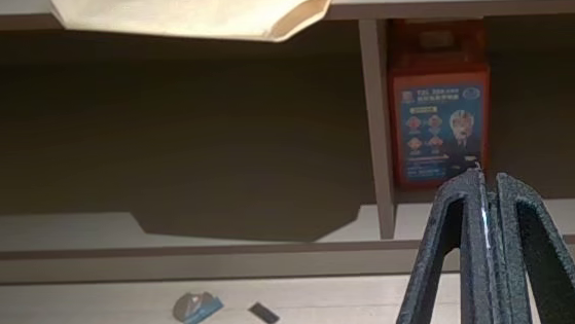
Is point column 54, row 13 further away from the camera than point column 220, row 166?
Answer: nope
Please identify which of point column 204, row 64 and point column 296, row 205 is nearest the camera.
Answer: point column 296, row 205
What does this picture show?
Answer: A gripper reaches toward a shelf unit with a divider, where a red box with a blue label sits in one compartment and a beige item lies on top.
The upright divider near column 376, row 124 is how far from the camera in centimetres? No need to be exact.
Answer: roughly 80 centimetres
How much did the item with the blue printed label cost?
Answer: The photo doesn't show its price, so I can't tell.
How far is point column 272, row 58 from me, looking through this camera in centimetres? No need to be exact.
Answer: roughly 131 centimetres
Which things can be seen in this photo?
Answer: A shelf unit with an upright divider, a red box with a blue label, a beige item at the top, a dark gripper, and a couple of small objects at the bottom.
